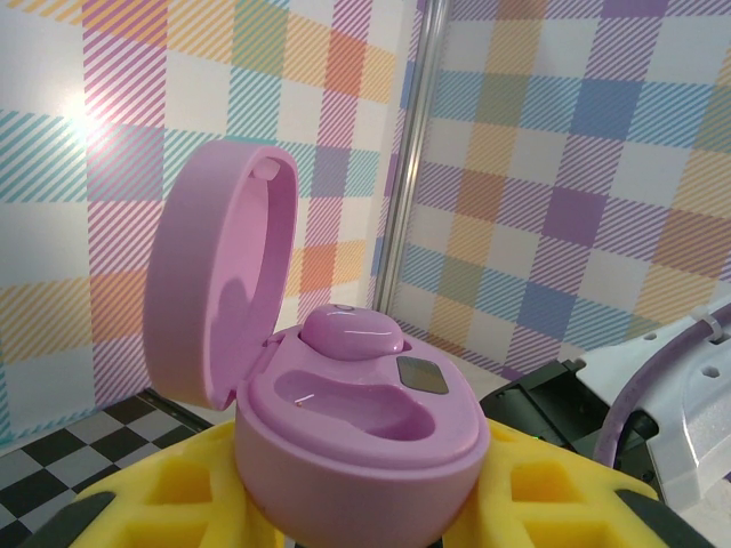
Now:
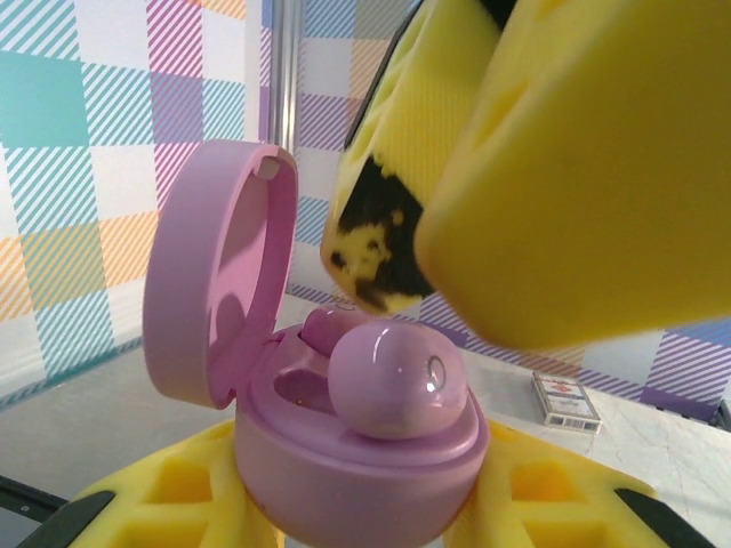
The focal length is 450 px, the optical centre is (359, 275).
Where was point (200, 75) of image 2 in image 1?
[349, 147]
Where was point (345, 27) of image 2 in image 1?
[468, 112]
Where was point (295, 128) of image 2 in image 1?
[414, 188]
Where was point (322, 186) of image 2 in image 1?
[435, 240]
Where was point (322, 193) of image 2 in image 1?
[436, 246]
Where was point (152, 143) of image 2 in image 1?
[309, 197]
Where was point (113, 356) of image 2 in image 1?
hidden
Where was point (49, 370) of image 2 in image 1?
hidden
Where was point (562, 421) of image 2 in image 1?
hidden
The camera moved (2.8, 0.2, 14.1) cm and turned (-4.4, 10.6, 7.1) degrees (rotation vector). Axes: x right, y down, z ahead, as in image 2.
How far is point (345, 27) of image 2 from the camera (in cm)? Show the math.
Match in image 1: (468, 112)
Lens distortion: small
With the camera's turn undone = (468, 112) rotated by (4.4, -10.6, -7.1) degrees = (362, 69)
Parallax in y = 69 - 27 = 42 px
Pixels from centre = 69 - 275 = -206 px
Depth = (focal length * move down - pixels from centre * move ahead) / parallax = (450 * 0.2 - (-206) * 14.1) / 42 = (90 - (-2904.6)) / 42 = 2994.6 / 42 = 71.3 cm
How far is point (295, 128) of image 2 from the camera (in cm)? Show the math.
Match in image 1: (414, 188)
Lens distortion: small
With the camera's turn undone = (414, 188) rotated by (4.4, -10.6, -7.1) degrees = (317, 151)
Parallax in y = 151 - 128 = 23 px
Pixels from centre = 151 - 275 = -124 px
Depth = (focal length * move down - pixels from centre * move ahead) / parallax = (450 * 0.2 - (-124) * 14.1) / 23 = (90 - (-1748.4)) / 23 = 1838.4 / 23 = 79.9 cm
